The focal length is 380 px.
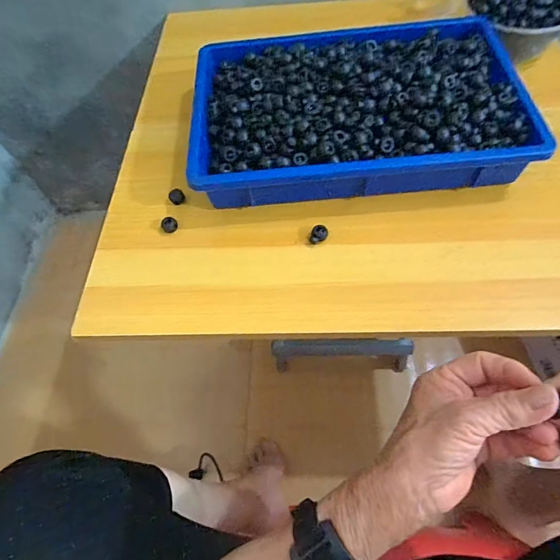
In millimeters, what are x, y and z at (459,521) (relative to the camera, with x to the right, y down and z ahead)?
(298, 401, 628)

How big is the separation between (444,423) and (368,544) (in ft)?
0.310

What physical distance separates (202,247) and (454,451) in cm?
30.2

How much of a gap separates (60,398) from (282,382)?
20.07 inches

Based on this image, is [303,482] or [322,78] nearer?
[322,78]

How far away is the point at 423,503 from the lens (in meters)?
0.246

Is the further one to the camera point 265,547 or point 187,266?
point 187,266

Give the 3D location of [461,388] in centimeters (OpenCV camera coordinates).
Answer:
(13.1, 7.8, 27.4)

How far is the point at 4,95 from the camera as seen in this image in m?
0.842

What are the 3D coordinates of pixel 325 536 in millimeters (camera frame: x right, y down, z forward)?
(30, 170, 252)

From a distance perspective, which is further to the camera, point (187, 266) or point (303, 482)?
point (303, 482)

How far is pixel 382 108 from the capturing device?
406 millimetres

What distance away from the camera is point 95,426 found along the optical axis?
2.778 ft

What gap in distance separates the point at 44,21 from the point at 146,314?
0.667 metres

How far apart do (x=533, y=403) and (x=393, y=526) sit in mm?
119

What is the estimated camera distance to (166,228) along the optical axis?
42.9 cm

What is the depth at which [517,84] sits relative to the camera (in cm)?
42.3

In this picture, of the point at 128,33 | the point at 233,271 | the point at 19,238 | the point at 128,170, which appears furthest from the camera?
the point at 19,238

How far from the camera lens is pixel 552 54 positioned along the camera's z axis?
52.4 cm

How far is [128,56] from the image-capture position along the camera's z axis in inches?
29.25

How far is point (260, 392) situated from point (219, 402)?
0.297 feet

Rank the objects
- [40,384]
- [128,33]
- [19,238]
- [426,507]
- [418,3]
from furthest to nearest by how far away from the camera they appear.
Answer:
[19,238] → [40,384] → [128,33] → [418,3] → [426,507]

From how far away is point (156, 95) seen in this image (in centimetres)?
54.9
